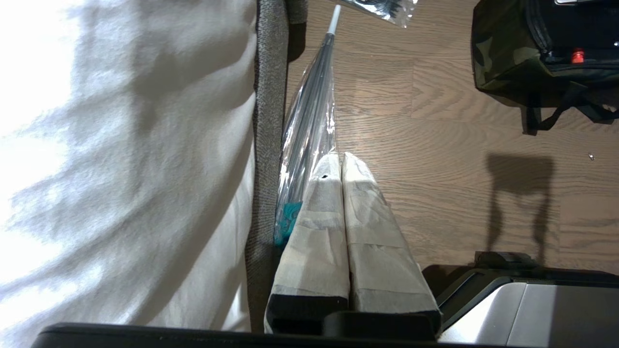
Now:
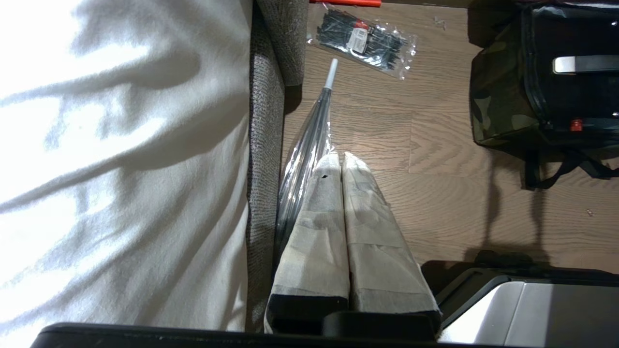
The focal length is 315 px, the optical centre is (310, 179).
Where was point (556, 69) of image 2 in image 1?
[557, 0]
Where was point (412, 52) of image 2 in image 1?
[414, 1]
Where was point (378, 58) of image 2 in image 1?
[380, 6]
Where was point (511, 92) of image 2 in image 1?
[512, 27]
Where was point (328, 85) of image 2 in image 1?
[331, 30]
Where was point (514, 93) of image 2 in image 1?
[515, 27]
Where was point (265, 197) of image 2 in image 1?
[271, 108]
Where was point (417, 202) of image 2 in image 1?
[420, 147]
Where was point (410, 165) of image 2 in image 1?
[412, 111]
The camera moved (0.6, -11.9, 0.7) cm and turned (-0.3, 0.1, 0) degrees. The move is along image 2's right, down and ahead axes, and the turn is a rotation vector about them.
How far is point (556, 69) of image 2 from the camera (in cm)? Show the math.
Same point in image 1: (557, 0)
Lens distortion: small
Without the rotation = (557, 0) rotated by (0.3, -0.1, 0) degrees = (557, -2)
Parallax in y = -2 − 69 = -71 px
Pixels from centre = -2 − 179 = -181 px
Depth = (focal length × move down − pixels from centre × move ahead) ÷ parallax = (315 × (-11.9) − (-181) × 0.7) ÷ (-71) = (-3748.5 − (-126.7)) ÷ (-71) = -3621.8 ÷ (-71) = 51.0 cm
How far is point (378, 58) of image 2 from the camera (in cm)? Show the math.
Same point in image 1: (380, 6)
Lens distortion: small
Without the rotation = (380, 6) rotated by (0.3, -0.1, 0) degrees = (380, 4)
Parallax in y = 4 − 58 = -54 px
Pixels from centre = 4 − 179 = -175 px
Depth = (focal length × move down − pixels from centre × move ahead) ÷ parallax = (315 × (-11.9) − (-175) × 0.7) ÷ (-54) = (-3748.5 − (-122.5)) ÷ (-54) = -3626 ÷ (-54) = 67.1 cm
